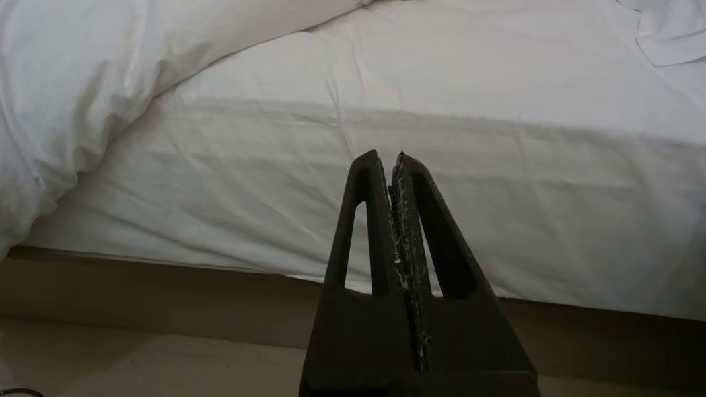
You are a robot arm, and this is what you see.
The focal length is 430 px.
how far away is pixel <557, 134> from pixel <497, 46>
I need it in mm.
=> That's roughly 144 millimetres.
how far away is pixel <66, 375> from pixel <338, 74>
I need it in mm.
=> That's roughly 781 millimetres.
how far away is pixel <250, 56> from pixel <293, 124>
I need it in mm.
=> That's roughly 99 millimetres.
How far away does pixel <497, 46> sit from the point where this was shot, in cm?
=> Roughly 48.3 centimetres from the viewpoint.
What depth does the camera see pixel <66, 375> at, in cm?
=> 81.4 centimetres, roughly.
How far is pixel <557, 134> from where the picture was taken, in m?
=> Maybe 0.398 metres.
